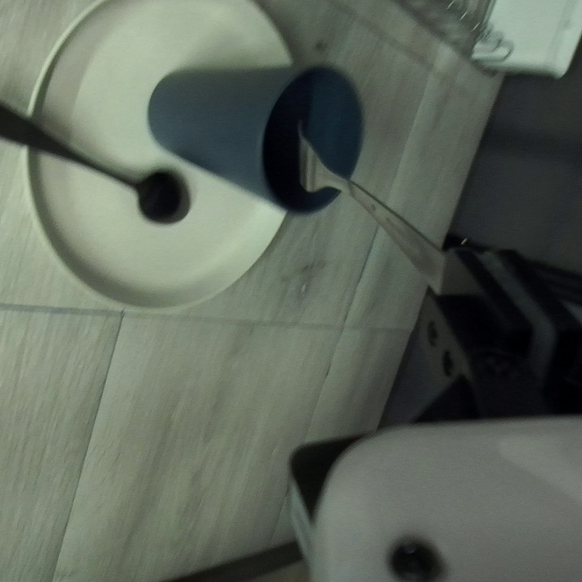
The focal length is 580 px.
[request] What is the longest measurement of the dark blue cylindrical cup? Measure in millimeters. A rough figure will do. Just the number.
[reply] 149
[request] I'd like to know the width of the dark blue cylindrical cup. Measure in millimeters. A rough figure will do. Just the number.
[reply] 81
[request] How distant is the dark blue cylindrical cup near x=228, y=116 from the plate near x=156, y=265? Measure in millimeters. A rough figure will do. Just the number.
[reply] 172
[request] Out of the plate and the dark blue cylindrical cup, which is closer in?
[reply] dark blue cylindrical cup
